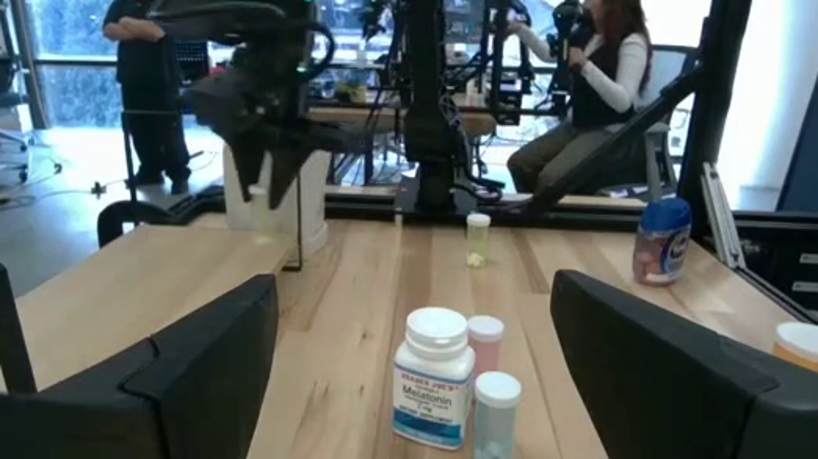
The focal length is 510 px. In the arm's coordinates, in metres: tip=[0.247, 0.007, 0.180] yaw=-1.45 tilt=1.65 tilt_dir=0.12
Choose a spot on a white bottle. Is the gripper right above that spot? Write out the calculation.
White bottle: pixel (434, 356)
Going straight down, the gripper lands: below the picture
Offset right in the picture ≈ 0.033 m
Offset up in the picture ≈ 0.175 m
Picture right, in the arm's axes = (cos(yaw), sin(yaw)) = (cos(-1.45), sin(-1.45)) = (0.121, -0.993)
Picture up, in the arm's axes = (-sin(yaw), cos(yaw)) = (0.993, 0.121)
Move = offset right · picture right + offset up · picture up = 0.033 · (0.121, -0.993) + 0.175 · (0.993, 0.121) = (0.178, -0.012) m
New position = tip + move = (0.247, 0.007) + (0.178, -0.012) = (0.425, -0.005) m
Distance to move = √(0.178² + (-0.012)²) = 0.178 m
Lined up (within 0.02 m)? 0.178 ≥ 0.02, so no
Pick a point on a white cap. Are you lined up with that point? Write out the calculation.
White cap: pixel (497, 387)
Going straight down, the gripper lands: below the picture
Offset right in the picture ≈ 0.068 m
Offset up in the picture ≈ 0.157 m
Picture right, in the arm's axes = (cos(yaw), sin(yaw)) = (cos(-1.45), sin(-1.45)) = (0.121, -0.993)
Picture up, in the arm's axes = (-sin(yaw), cos(yaw)) = (0.993, 0.121)
Move = offset right · picture right + offset up · picture up = 0.068 · (0.121, -0.993) + 0.157 · (0.993, 0.121) = (0.164, -0.049) m
New position = tip + move = (0.247, 0.007) + (0.164, -0.049) = (0.411, -0.042) m
Distance to move = √(0.164² + (-0.049)²) = 0.171 m
Lined up (within 0.02 m)? 0.171 ≥ 0.02, so no
